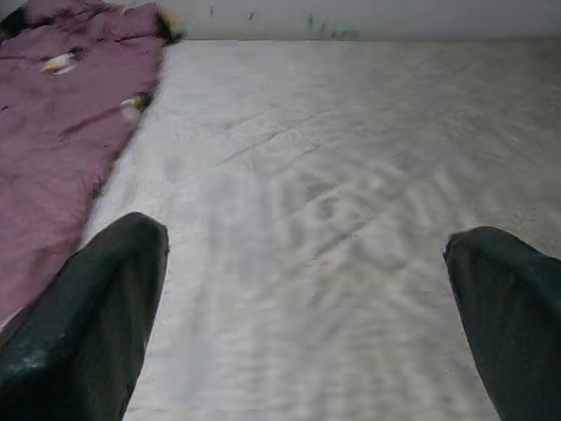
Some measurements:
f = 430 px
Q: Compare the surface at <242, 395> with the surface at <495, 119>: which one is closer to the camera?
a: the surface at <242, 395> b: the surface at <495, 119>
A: a
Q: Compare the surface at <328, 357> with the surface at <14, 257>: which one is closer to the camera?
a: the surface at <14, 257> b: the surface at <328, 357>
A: b
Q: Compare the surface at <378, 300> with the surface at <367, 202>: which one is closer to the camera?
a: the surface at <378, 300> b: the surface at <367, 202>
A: a
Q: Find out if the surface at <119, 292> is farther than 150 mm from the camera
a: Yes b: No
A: b
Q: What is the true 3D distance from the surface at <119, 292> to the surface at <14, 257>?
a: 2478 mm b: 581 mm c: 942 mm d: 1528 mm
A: b
